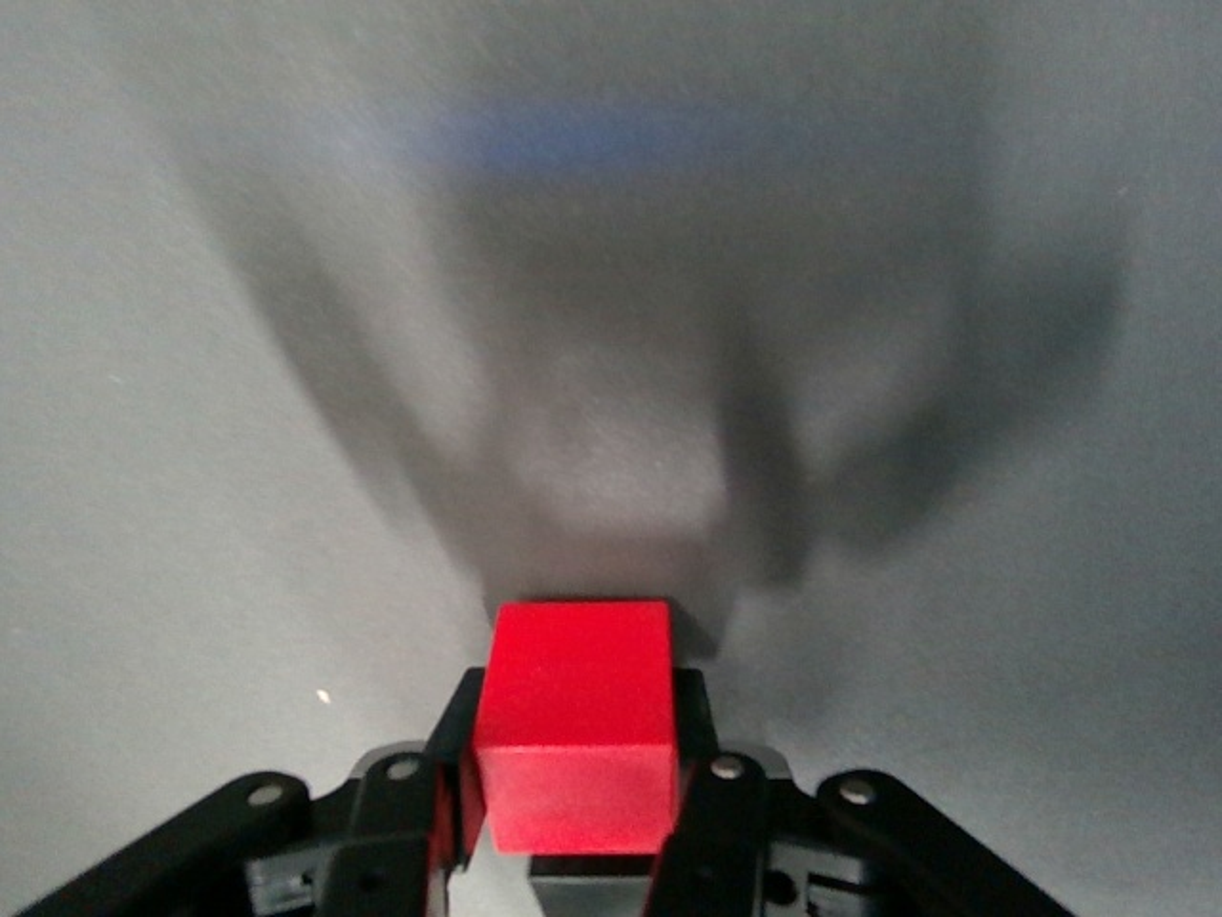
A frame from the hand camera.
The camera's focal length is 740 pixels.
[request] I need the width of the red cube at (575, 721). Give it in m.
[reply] roughly 0.034 metres
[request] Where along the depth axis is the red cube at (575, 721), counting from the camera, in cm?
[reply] The depth is 12.9 centimetres.
